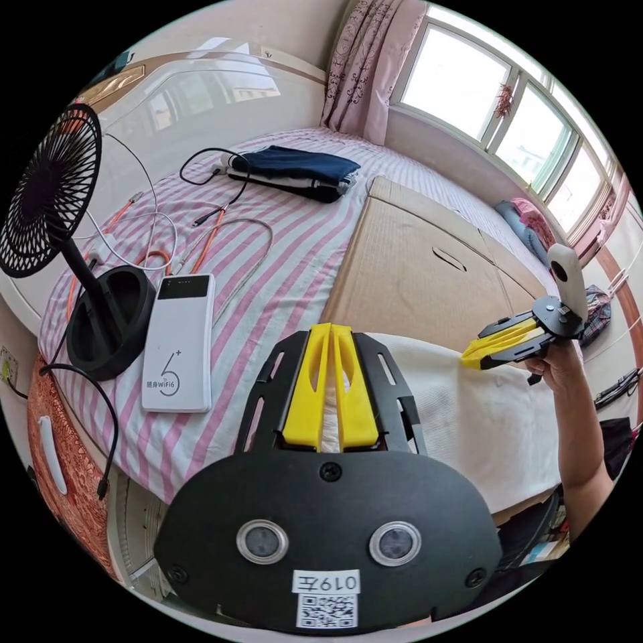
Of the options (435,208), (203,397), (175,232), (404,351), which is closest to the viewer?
(203,397)

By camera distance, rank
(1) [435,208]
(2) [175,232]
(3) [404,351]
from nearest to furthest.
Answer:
(3) [404,351], (2) [175,232], (1) [435,208]

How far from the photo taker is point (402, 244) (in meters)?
0.518

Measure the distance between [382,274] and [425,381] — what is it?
0.262m

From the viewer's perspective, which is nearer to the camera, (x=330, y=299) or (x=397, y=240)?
(x=330, y=299)

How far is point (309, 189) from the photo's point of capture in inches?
21.34

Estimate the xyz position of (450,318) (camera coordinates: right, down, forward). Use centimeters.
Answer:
(31.6, -2.2, 41.5)

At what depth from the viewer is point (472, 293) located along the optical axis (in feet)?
1.624

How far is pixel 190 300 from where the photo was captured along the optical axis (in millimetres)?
284

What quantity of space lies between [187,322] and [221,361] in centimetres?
8.9

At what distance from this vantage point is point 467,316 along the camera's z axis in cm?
43.7

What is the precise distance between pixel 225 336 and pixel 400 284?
396 mm

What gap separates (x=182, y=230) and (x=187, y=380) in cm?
40.5

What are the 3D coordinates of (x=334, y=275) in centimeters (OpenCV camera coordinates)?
(2.2, -11.5, 41.1)

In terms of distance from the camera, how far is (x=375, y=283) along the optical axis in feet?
1.346

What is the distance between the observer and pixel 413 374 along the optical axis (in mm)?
292

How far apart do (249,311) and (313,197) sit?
48.8 cm

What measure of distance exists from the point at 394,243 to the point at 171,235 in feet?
2.041

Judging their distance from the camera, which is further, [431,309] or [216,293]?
[431,309]

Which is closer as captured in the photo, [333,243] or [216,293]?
[216,293]

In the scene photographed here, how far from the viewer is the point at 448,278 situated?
0.491m

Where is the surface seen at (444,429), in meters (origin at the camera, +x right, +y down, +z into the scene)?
(0.211, 0.179, 0.265)

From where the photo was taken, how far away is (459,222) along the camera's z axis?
2.527ft
